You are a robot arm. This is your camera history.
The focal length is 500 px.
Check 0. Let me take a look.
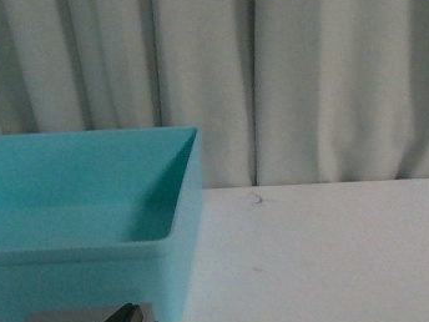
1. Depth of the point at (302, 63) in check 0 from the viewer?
0.574 metres
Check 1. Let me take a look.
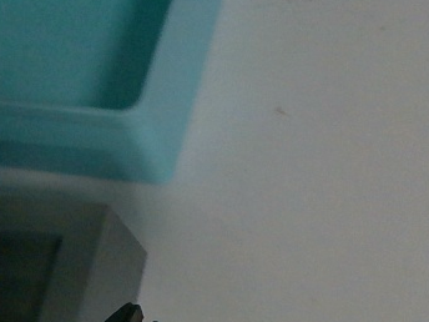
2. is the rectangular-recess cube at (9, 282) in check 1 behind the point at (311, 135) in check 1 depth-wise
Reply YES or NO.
NO
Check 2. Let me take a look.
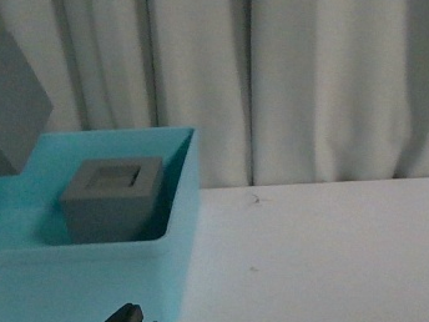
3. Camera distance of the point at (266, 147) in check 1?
0.386 metres
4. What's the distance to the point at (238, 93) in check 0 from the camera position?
0.618 metres
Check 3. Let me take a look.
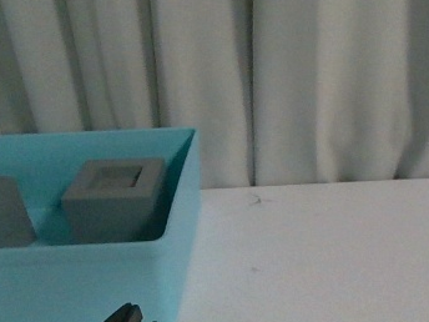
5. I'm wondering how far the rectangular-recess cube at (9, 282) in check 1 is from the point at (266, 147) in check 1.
0.199 metres
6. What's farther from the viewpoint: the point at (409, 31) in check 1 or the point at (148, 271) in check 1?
the point at (409, 31) in check 1
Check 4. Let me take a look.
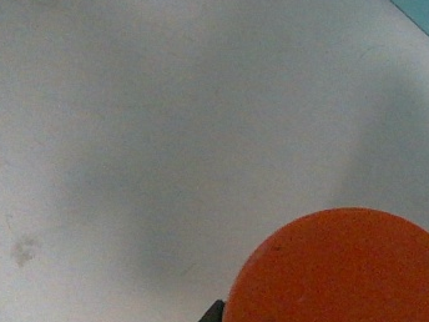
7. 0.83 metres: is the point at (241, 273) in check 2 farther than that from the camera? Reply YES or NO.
NO
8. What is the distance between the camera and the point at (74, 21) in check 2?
0.578 metres
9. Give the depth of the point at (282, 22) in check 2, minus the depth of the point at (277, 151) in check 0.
-0.098 metres
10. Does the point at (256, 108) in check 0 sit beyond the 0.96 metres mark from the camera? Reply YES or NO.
NO
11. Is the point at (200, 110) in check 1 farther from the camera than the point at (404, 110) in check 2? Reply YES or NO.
NO
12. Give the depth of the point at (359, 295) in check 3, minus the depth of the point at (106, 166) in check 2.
-0.102 metres
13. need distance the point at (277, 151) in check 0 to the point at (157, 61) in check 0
0.186 metres
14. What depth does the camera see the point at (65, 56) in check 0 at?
0.610 metres
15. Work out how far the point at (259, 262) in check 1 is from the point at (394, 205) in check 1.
0.107 metres
